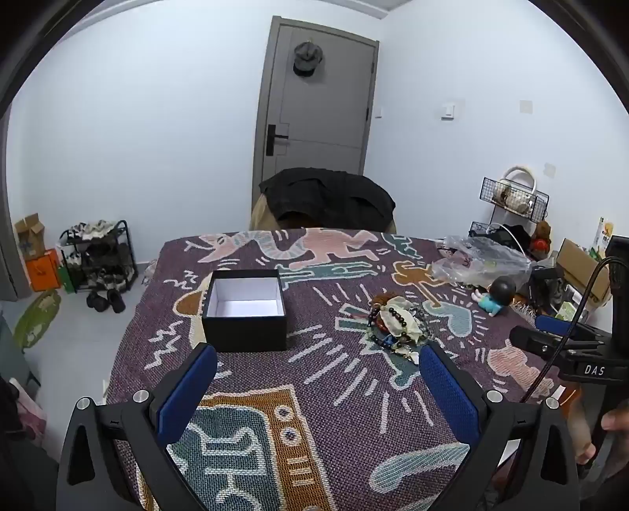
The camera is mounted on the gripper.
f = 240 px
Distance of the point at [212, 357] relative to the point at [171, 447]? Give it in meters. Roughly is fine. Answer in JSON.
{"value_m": 0.17}
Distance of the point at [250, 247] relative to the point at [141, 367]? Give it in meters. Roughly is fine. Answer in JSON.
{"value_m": 0.37}
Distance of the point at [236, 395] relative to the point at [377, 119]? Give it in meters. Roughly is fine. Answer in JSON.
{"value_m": 1.94}
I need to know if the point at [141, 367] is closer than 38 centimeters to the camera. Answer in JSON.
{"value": true}
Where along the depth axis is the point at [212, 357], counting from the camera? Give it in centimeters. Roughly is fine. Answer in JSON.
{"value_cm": 10}
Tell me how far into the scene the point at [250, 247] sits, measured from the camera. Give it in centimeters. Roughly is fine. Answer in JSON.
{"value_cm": 55}
